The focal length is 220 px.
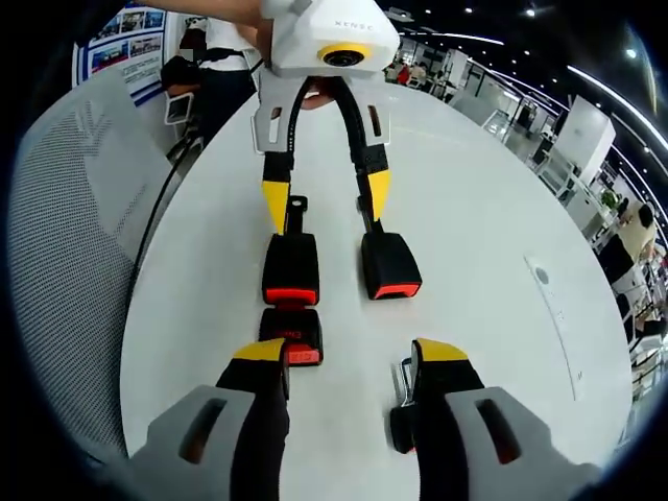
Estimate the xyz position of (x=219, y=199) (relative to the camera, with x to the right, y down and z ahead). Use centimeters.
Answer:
(-16.8, -6.6, 26.8)

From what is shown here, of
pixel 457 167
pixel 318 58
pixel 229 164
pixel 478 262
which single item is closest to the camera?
pixel 318 58

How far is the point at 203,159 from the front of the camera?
32.7 centimetres

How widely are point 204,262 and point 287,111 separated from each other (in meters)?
0.173

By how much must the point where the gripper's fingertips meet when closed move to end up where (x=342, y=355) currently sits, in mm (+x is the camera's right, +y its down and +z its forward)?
(-3, 30, 49)

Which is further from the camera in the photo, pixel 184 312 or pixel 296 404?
pixel 184 312

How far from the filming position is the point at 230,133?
15.87 inches

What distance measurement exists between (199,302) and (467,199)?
1.454 feet

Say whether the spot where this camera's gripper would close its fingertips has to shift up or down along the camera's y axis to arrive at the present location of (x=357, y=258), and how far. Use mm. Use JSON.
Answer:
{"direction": "up", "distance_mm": 50}

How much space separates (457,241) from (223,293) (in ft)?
0.998

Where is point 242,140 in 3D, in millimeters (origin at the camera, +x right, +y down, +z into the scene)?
(-203, -221, 385)

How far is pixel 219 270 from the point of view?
0.667ft

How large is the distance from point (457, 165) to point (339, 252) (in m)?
0.407

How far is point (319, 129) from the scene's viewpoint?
0.459 metres

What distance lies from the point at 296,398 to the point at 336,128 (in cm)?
52.7

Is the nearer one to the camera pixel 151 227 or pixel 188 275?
pixel 188 275

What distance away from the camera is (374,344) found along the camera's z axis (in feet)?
0.604

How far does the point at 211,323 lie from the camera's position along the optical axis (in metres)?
0.168

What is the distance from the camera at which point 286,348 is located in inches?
3.82

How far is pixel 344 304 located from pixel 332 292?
17 mm

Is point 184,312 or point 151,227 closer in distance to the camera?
point 184,312

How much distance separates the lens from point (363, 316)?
0.660 feet

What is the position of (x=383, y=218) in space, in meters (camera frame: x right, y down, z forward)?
(0.056, -0.039, 0.291)

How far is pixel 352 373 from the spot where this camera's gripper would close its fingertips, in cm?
5.9

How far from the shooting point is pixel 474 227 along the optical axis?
1.048ft

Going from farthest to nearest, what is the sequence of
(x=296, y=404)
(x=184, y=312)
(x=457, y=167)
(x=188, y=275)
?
(x=457, y=167) → (x=188, y=275) → (x=184, y=312) → (x=296, y=404)

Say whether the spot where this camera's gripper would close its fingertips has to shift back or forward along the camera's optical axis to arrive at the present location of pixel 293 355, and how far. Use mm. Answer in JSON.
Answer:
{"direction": "forward", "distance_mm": 21}
